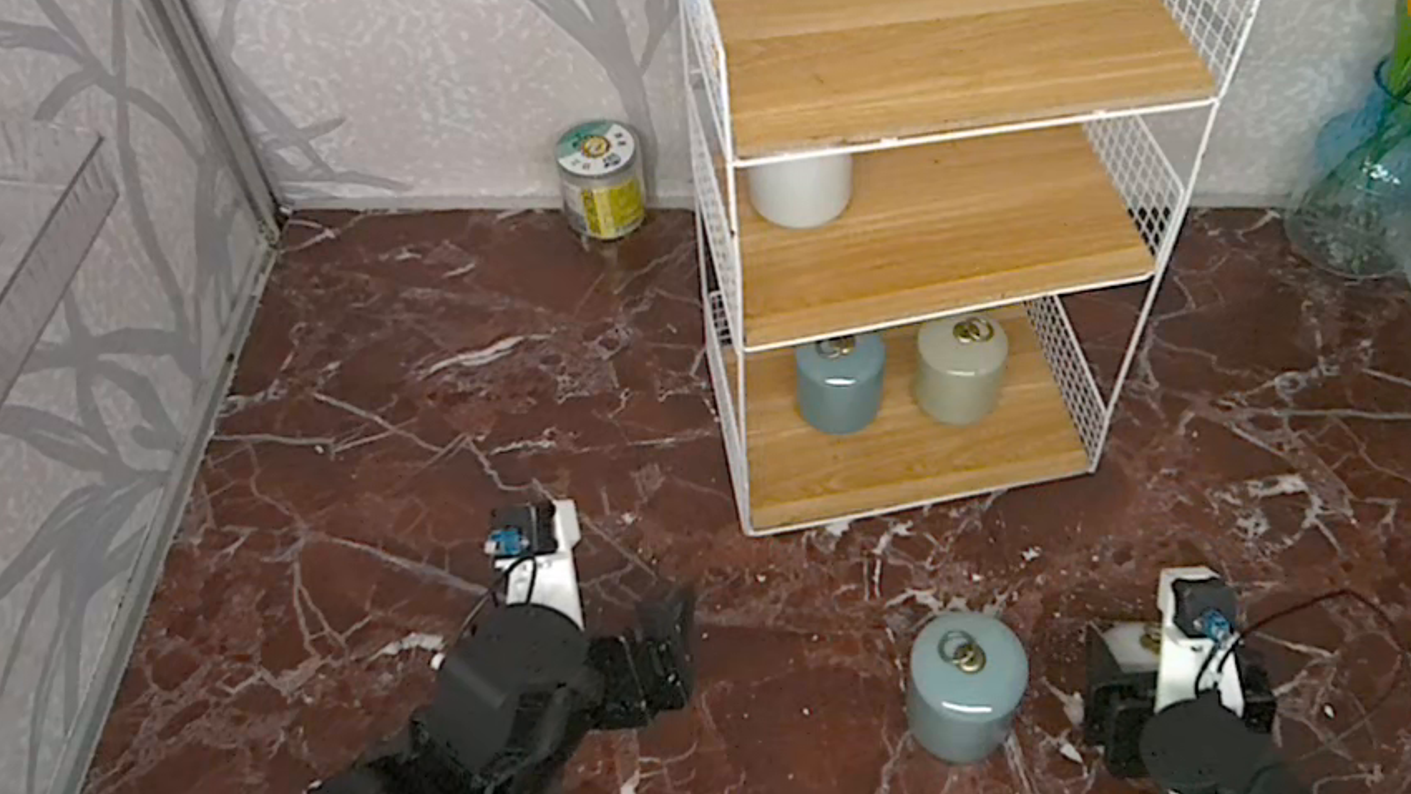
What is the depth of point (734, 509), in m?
1.00
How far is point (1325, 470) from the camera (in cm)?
103.8
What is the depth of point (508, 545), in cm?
69.4
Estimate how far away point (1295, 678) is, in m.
0.92
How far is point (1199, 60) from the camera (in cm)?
74.1
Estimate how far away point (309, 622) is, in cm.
95.1
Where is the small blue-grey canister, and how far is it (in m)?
(842, 374), 0.999 m
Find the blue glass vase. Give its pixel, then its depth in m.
(1373, 191), 1.128 m
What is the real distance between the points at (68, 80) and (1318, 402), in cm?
107.5
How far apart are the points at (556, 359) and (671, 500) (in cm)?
18.6
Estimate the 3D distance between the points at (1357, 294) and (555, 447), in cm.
76.5
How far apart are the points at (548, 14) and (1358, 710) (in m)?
0.88
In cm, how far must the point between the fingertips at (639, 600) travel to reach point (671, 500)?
20.8
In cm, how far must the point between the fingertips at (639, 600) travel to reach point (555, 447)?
27.2
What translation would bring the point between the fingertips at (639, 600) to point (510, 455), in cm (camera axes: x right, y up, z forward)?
-14.1, 6.9, 23.3
